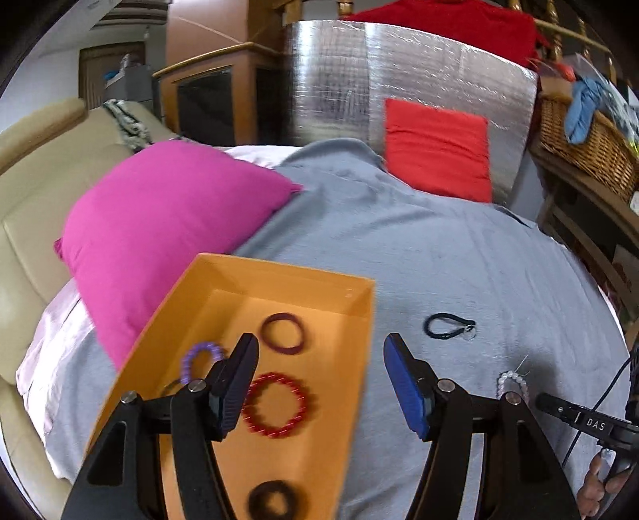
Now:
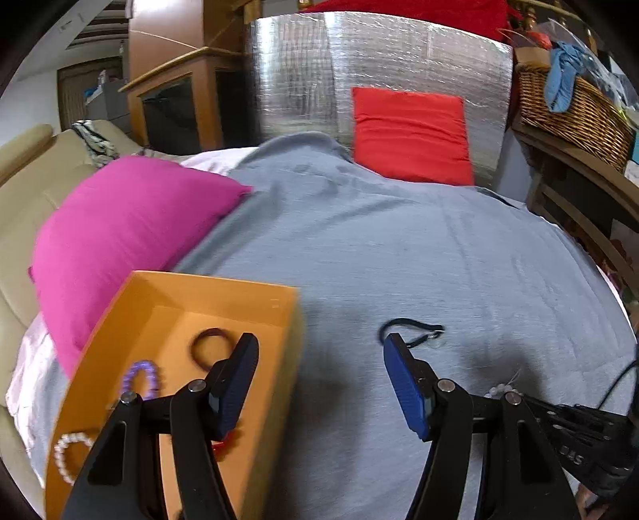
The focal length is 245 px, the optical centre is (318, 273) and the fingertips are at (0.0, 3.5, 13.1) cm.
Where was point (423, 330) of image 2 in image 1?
[459, 324]
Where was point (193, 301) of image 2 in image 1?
[260, 287]
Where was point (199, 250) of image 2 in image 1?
[255, 240]
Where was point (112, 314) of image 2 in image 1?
[175, 294]
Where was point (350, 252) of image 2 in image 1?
[393, 254]
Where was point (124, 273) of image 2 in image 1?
[186, 254]
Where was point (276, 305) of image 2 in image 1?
[350, 294]
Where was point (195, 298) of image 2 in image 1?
[262, 283]
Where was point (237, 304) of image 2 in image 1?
[308, 291]
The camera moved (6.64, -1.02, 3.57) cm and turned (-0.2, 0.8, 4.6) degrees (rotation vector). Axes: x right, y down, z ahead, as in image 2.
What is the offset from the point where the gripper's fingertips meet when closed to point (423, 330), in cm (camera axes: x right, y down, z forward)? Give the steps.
In image 1: (459, 324)
Lens distortion: too large to triangulate
Depth by eye ≈ 23.2 cm
Right of the camera ≈ 10.8 cm
Down from the camera ≈ 5.9 cm
Offset = (right, down, depth) - fingertips = (10.8, 5.9, 23.2) - (0.0, 3.5, 13.1) = (10.8, 2.4, 10.1) cm
Would closing now pinch that exact spot? no
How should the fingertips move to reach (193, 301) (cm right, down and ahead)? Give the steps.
In image 1: (260, 287)
Lens distortion: too large to triangulate
Depth by eye ≈ 23.5 cm
Right of the camera ≈ -13.3 cm
Down from the camera ≈ 2.9 cm
Offset = (right, down, depth) - fingertips = (-13.3, 2.9, 23.5) - (0.0, 3.5, 13.1) = (-13.3, -0.6, 10.4) cm
Would closing now pinch that exact spot? no
